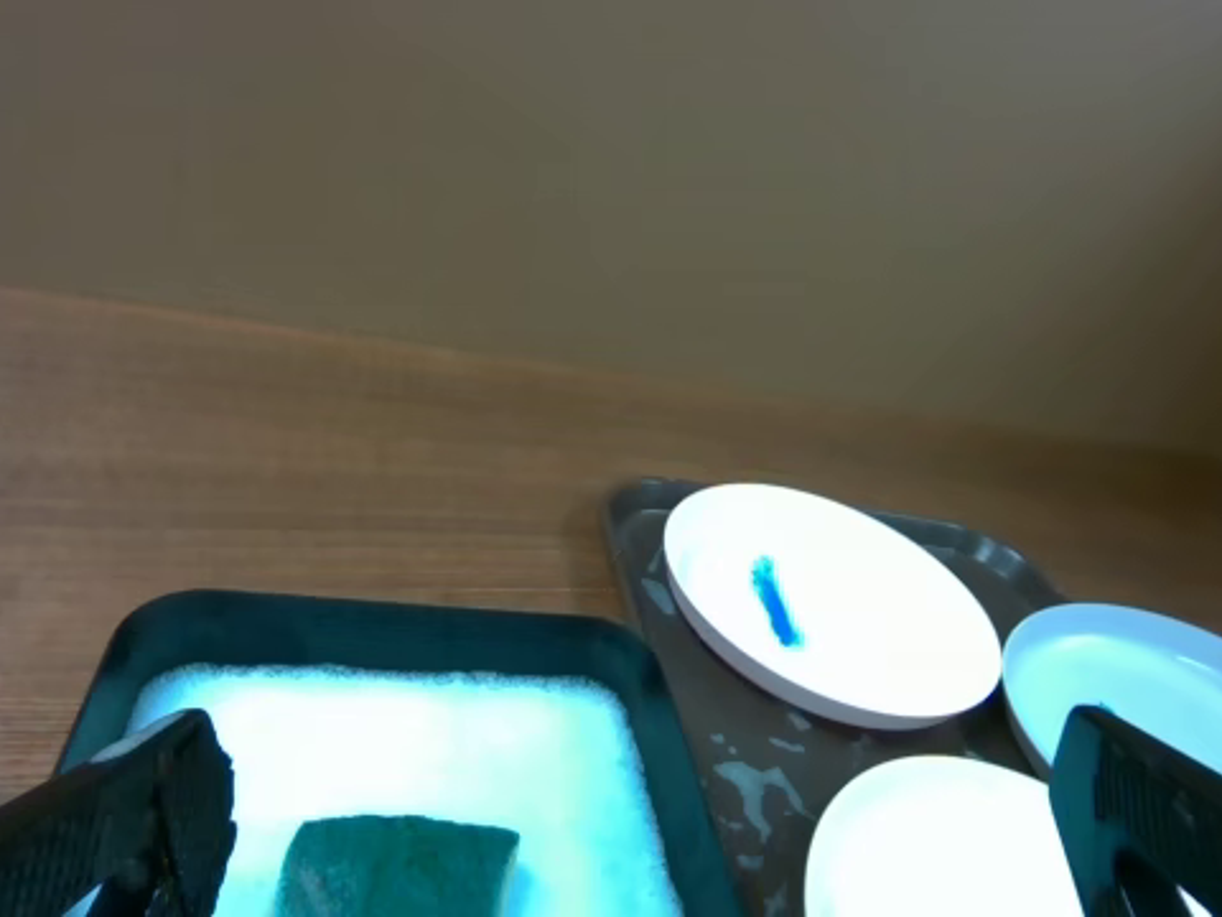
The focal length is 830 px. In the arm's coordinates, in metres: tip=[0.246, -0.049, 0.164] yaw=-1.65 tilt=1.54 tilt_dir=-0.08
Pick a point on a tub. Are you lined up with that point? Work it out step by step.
Tub: at (378, 701)
Where the gripper would land if lowered vertically: below the picture
Gap right in the picture ≈ -0.053 m
Gap up in the picture ≈ 0.159 m
Picture right, in the arm's axes = (cos(yaw), sin(yaw)) = (cos(-1.65), sin(-1.65)) = (-0.079, -0.997)
Picture up, in the arm's axes = (-sin(yaw), cos(yaw)) = (0.997, -0.079)
Move = gap right × picture right + gap up × picture up = -0.053 × (-0.079, -0.997) + 0.159 × (0.997, -0.079) = (0.163, 0.040) m
Target = tip + move = (0.246, -0.049) + (0.163, 0.040) = (0.409, -0.009) m
Distance to move = √(0.163² + 0.040²) = 0.168 m
Lined up (within 0.02 m)? 0.168 ≥ 0.02, so no
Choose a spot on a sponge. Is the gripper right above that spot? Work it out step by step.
Sponge: at (400, 862)
Where the gripper would land if lowered vertically: below the picture
Gap right in the picture ≈ -0.028 m
Gap up in the picture ≈ 0.081 m
Picture right, in the arm's axes = (cos(yaw), sin(yaw)) = (cos(-1.65), sin(-1.65)) = (-0.079, -0.997)
Picture up, in the arm's axes = (-sin(yaw), cos(yaw)) = (0.997, -0.079)
Move = gap right × picture right + gap up × picture up = -0.028 × (-0.079, -0.997) + 0.081 × (0.997, -0.079) = (0.083, 0.022) m
Target = tip + move = (0.246, -0.049) + (0.083, 0.022) = (0.329, -0.027) m
Distance to move = √(0.083² + 0.022²) = 0.086 m
Lined up (within 0.02 m)? 0.086 ≥ 0.02, so no
